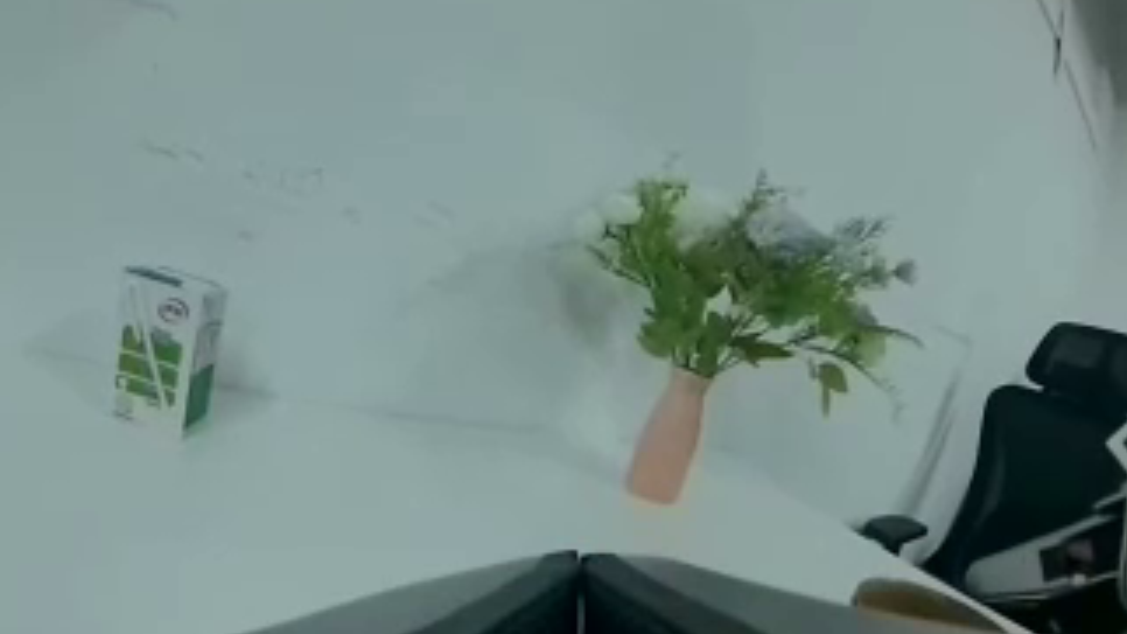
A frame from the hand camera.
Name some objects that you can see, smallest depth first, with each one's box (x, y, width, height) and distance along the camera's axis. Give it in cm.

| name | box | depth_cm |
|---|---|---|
| green and white box | [112, 266, 116, 168] | 30.1 |
| green leafy plant | [581, 175, 336, 238] | 45.9 |
| pink vase | [626, 368, 84, 136] | 48.9 |

